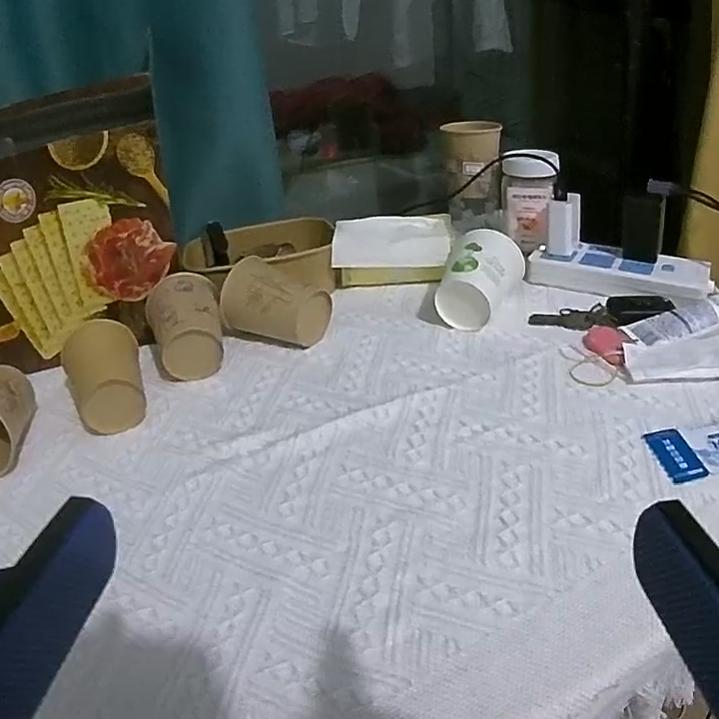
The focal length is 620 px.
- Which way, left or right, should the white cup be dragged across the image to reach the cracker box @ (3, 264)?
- left
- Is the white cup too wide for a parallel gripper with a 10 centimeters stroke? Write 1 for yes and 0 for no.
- 0
